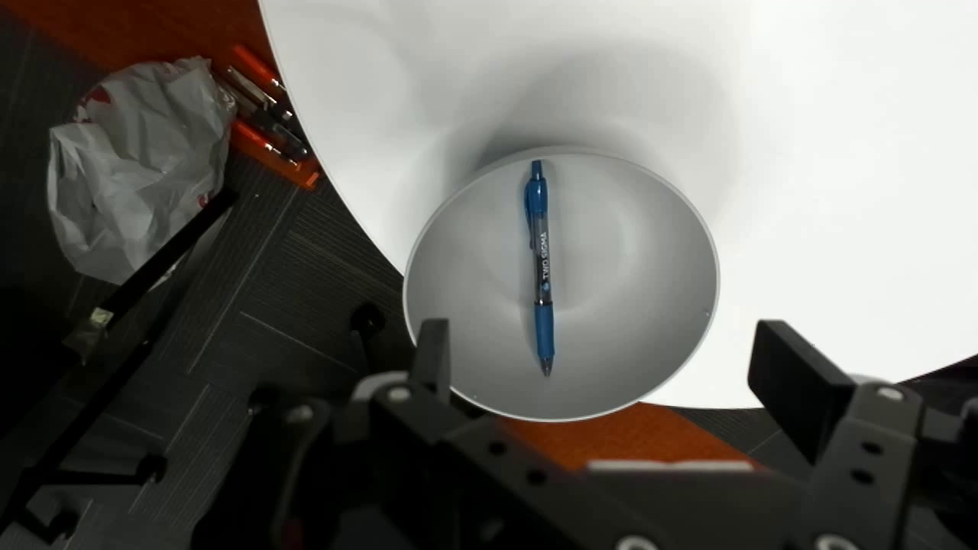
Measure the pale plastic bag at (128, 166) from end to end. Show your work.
Physical span ≈ 32.8 cm
Opposite edges: (56, 234), (216, 84)
Span in pixels = √((216 − 56)² + (234 − 84)²) = 219 px
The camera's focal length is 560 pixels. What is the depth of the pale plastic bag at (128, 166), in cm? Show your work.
Depth = focal length × physical span / span in pixels = 560 × 32.8 / 219 = 83.9 cm
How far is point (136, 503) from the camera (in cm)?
150.2
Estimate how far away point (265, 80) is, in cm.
94.9
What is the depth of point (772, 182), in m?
0.355
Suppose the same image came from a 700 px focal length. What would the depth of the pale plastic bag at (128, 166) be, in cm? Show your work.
Depth = focal length × physical span / span in pixels = 700 × 32.8 / 219 = 104.8 cm
